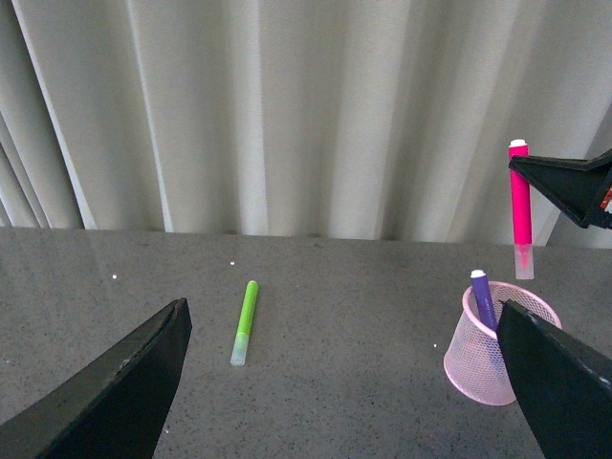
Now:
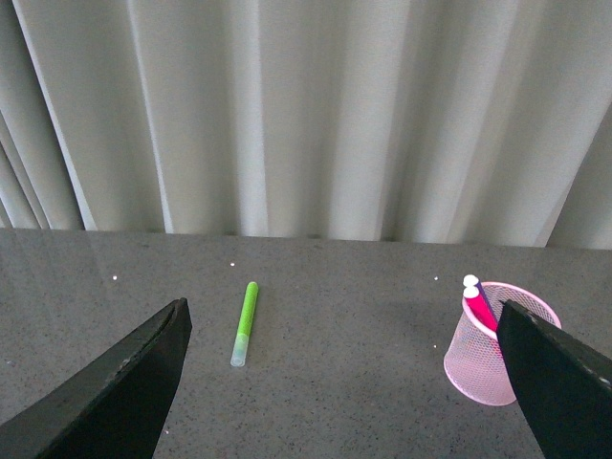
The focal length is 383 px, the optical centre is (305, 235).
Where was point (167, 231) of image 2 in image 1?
[167, 230]
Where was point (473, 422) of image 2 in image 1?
[474, 421]
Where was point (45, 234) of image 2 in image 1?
[44, 233]
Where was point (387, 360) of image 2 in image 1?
[387, 360]
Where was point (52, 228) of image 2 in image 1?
[51, 226]
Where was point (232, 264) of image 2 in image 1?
[232, 263]
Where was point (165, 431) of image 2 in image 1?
[165, 431]
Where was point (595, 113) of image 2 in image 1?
[595, 112]
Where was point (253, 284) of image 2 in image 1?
[253, 283]
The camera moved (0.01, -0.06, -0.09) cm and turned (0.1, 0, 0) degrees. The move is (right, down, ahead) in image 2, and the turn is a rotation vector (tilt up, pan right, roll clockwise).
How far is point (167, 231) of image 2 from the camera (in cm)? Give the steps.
In image 1: (167, 230)
Lens distortion: small
With the camera's turn undone = (167, 230) rotated by (-0.1, 0, 0) degrees = (167, 231)
Shift in x = 167 - 167 = 0 px, too small to triangulate
Estimated depth ~ 65.0 cm
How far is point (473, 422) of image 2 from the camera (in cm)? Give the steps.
In image 1: (474, 421)
Lens distortion: small
With the camera's turn undone = (474, 421) rotated by (-0.1, 0, 0) degrees = (474, 422)
Shift in x = 474 - 473 = 1 px, too small to triangulate
Estimated depth ~ 37.7 cm
